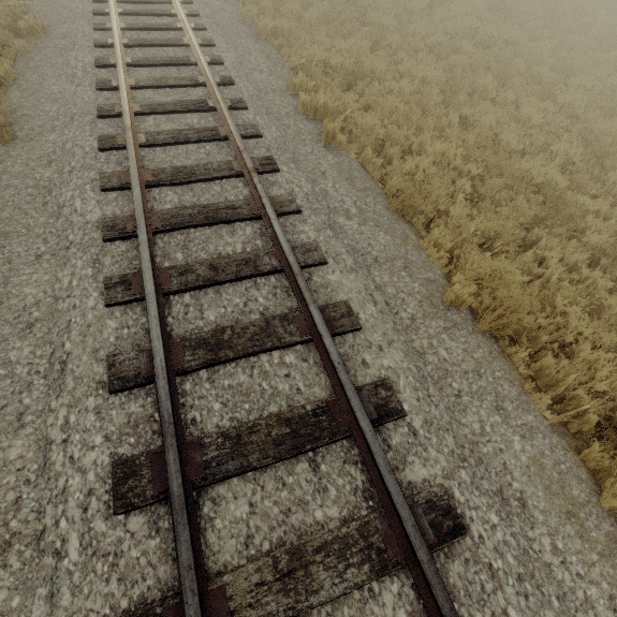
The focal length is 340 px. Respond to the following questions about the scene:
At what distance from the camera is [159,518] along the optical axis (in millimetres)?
2510

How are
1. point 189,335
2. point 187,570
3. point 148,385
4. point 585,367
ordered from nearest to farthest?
point 187,570 → point 148,385 → point 189,335 → point 585,367

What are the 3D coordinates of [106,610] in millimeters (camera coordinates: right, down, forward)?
(-1325, 1980, 2180)

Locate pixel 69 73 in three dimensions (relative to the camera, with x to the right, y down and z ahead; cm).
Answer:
(-467, -456, 671)

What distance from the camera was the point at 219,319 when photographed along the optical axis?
3606 millimetres

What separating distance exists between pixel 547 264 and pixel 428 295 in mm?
2576

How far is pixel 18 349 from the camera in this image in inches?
131

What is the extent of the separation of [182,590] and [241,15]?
1278 centimetres

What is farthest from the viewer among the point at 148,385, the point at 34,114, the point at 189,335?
the point at 34,114

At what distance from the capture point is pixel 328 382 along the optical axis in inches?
131

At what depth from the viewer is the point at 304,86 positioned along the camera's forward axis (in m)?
7.17

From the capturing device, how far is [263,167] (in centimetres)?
523

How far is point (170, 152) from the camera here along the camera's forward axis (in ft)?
17.4

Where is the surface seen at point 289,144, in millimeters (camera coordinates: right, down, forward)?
(-340, -2817, 5977)

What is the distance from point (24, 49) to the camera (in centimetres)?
723

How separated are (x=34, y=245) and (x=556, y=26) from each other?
58.8 ft

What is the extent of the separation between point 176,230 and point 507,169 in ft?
19.2

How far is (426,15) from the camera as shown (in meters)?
12.5

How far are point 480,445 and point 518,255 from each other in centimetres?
335

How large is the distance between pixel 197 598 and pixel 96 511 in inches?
40.1

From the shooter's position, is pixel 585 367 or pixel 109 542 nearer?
pixel 109 542

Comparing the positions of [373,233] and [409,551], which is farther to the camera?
[373,233]

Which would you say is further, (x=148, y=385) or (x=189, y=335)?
(x=189, y=335)
